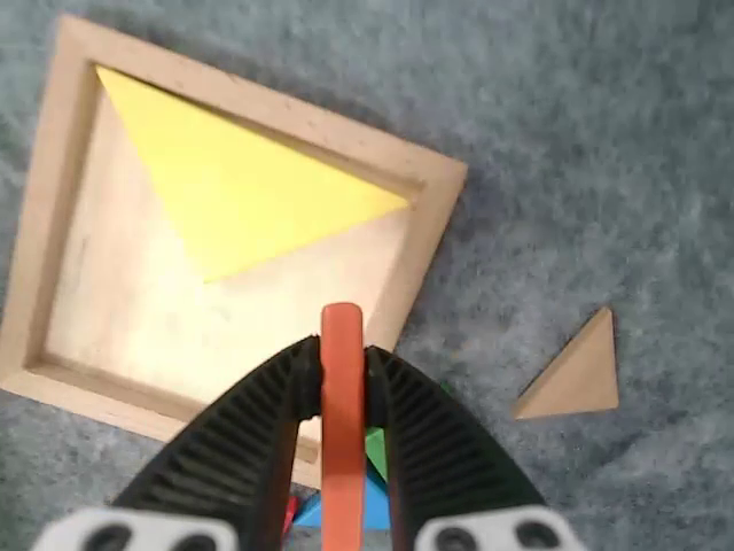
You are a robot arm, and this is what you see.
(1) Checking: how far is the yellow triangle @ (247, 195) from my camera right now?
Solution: 15.7 centimeters
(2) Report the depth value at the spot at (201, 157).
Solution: 15.6 centimeters
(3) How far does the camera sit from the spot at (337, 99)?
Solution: 15.6 centimeters
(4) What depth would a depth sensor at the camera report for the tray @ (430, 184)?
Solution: 15.3 centimeters
